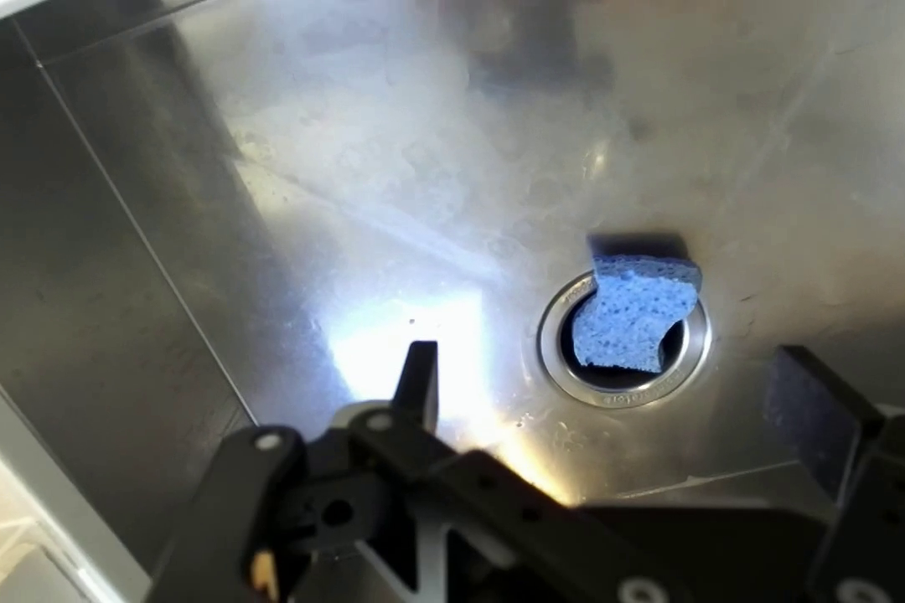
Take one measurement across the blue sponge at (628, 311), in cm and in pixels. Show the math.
Actual size ≈ 6.8 cm
Edge pixels: (580, 306), (683, 318)
Size in the image = √((683 - 580)² + (318 - 306)²) = 104 px
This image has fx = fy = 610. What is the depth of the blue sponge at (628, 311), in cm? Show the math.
Depth = focal length · actual size / size in the image = 610 · 6.8 / 104 = 39.9 cm
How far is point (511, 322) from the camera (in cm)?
42.8
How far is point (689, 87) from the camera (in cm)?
35.1
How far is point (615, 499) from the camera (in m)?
0.498
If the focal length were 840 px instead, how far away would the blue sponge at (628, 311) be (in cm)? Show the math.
Depth = focal length · actual size / size in the image = 840 · 6.8 / 104 = 54.9 cm
